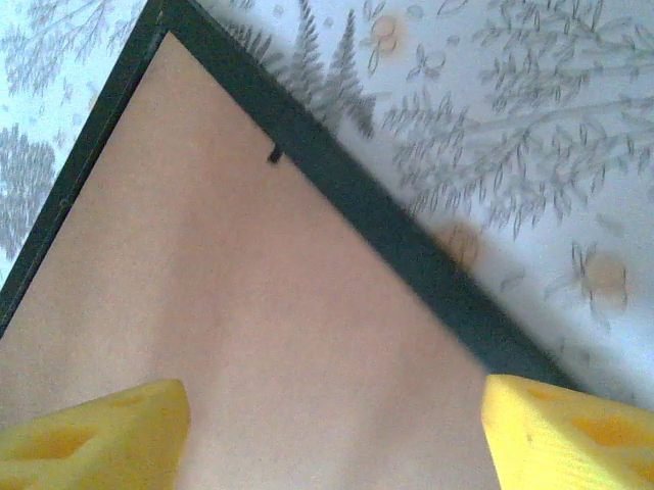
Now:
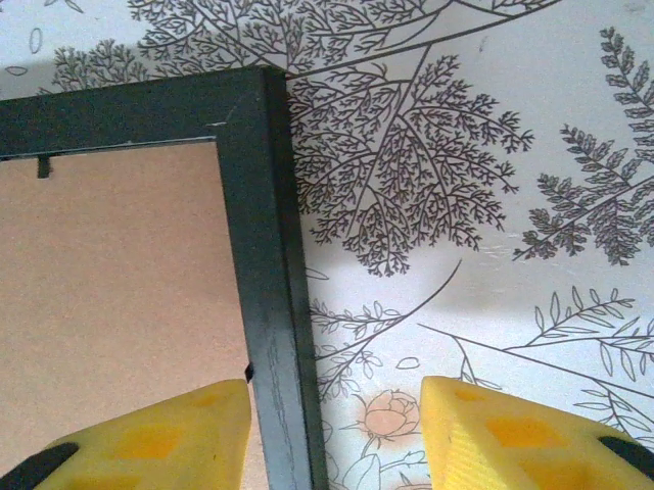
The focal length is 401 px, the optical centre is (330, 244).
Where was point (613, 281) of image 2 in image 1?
out of view
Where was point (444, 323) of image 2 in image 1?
out of view
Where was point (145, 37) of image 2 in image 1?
out of view
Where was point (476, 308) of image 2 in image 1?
out of view
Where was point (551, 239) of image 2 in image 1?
out of view
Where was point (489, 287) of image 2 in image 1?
out of view
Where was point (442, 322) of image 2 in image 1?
out of view
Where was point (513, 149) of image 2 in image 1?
out of view
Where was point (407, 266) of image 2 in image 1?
out of view
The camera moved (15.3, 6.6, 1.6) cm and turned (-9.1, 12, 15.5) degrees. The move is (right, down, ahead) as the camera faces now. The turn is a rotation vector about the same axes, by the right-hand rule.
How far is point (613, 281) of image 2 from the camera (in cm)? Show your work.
Same point in image 1: out of view, so can't triangulate
Depth ≈ 9.9 cm
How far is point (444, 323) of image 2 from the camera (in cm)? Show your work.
Same point in image 1: out of view, so can't triangulate
Depth ≈ 11.3 cm
